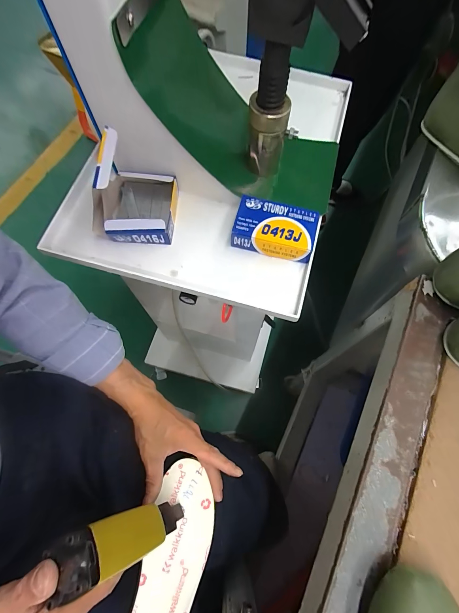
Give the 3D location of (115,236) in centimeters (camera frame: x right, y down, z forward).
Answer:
(-15.9, -9.1, 40.6)

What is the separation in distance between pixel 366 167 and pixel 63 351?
4.180ft

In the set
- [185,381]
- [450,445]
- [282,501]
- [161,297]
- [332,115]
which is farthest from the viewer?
[185,381]

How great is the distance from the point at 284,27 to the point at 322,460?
68.9cm

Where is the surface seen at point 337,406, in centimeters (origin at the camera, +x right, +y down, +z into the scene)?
(24.5, 23.4, 57.0)

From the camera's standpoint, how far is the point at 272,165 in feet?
1.442

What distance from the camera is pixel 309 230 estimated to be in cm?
40.6

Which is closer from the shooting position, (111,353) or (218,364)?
(111,353)

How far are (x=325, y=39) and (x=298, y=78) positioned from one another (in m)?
0.071

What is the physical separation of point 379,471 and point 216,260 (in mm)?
331

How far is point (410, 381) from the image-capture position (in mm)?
238

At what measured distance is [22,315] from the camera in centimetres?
29.4

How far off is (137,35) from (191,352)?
705 millimetres

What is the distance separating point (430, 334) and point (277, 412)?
719 millimetres

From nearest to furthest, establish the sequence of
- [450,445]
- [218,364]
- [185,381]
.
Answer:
1. [450,445]
2. [218,364]
3. [185,381]

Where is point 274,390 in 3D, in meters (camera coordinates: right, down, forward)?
(0.163, 0.315, 0.923)

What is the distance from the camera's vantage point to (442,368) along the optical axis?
24.3 centimetres

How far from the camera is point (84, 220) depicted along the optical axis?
1.493 feet

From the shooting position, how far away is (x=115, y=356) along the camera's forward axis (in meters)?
0.338

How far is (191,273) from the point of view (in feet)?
1.337

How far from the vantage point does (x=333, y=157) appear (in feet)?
1.657

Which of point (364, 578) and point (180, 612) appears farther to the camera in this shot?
point (180, 612)

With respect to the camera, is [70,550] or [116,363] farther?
[116,363]
